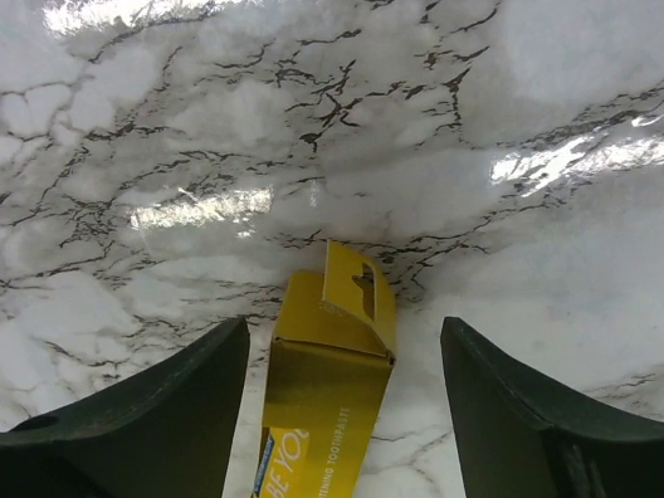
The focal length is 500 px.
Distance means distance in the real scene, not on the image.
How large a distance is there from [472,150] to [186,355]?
92mm

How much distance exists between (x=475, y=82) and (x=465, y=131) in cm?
1.3

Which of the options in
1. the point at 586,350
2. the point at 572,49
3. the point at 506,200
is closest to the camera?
the point at 572,49

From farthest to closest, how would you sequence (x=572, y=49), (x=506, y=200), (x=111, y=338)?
(x=111, y=338), (x=506, y=200), (x=572, y=49)

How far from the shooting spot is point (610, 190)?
13.7cm

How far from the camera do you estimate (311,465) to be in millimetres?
150

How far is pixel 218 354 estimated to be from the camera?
12.2cm

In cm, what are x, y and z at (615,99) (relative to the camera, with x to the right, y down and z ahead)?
(7.5, -4.0, 12.6)

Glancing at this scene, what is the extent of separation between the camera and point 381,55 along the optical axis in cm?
12.9

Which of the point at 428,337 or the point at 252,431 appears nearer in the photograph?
the point at 428,337

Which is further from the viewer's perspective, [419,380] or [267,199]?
[419,380]

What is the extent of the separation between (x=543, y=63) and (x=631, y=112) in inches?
1.10

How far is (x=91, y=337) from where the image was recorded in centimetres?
18.5

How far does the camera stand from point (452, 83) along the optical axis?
13.0 cm

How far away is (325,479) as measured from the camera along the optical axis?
0.500 feet

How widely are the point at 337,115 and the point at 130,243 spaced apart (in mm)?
80

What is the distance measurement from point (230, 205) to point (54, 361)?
0.102 m

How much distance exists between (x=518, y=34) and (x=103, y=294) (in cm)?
15.4

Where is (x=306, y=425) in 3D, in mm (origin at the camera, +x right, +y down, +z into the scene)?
(-7, 51, 142)

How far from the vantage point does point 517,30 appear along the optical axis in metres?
0.122

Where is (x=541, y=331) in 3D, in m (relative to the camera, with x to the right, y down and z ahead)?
(0.071, 0.028, 0.162)

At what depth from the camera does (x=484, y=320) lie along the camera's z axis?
0.533ft

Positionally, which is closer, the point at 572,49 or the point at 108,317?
the point at 572,49
